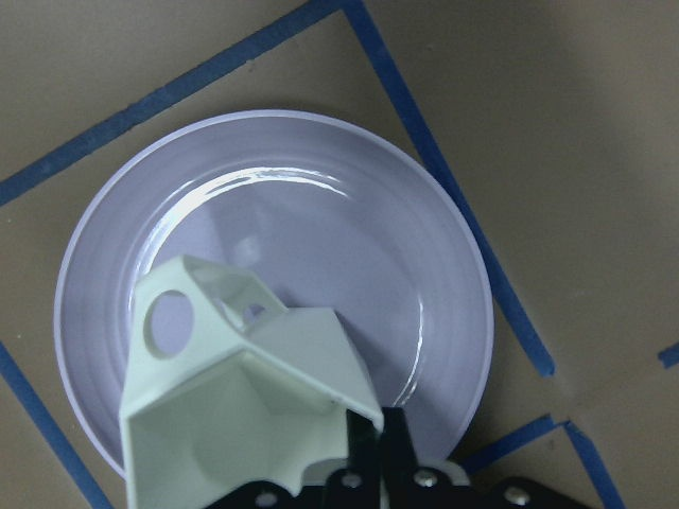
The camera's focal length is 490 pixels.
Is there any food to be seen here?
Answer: No, there isn't any.
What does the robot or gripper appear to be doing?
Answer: It seems to be picking up the white angular object from the plate or placing it there, though a single photo doesn't show which.
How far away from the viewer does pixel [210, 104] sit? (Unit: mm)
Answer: roughly 233 millimeters
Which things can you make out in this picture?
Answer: A round pale plate, a white angular hollow object with round holes, strips of blue tape on a brownish surface, and dark gripper parts with screws.
